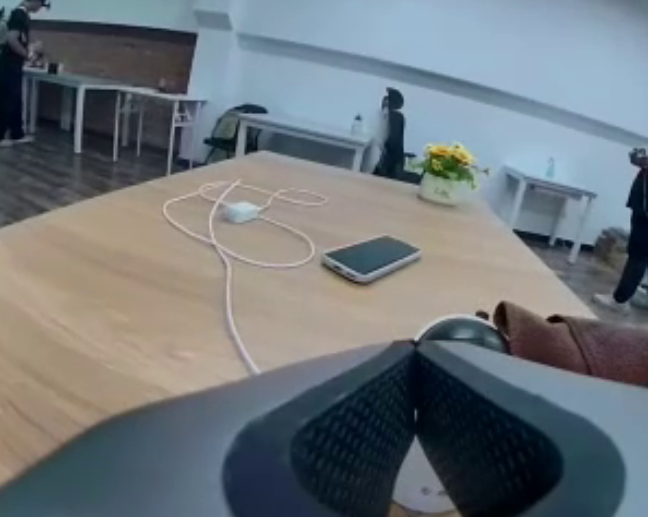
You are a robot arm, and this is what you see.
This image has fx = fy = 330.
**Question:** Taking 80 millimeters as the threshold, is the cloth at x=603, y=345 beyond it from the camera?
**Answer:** Yes.

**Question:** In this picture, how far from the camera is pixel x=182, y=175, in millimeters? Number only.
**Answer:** 716

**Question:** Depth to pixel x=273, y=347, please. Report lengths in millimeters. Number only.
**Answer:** 305

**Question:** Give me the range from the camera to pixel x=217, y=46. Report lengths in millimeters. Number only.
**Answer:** 2914

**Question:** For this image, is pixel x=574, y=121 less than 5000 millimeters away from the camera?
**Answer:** Yes.

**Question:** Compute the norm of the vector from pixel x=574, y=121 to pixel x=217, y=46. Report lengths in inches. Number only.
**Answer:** 147.3

